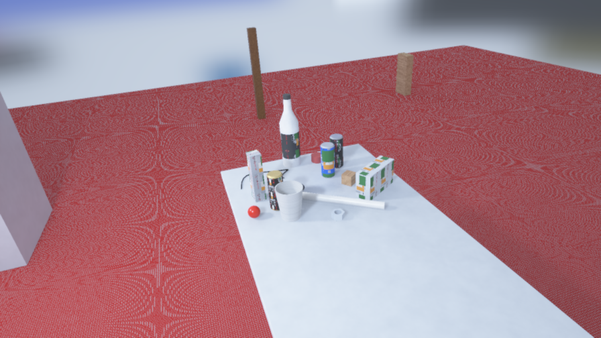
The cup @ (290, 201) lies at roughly 1.18 m from the camera.
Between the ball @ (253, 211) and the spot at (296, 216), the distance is 0.14 m.
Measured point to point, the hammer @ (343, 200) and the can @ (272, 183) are 0.25 m apart.
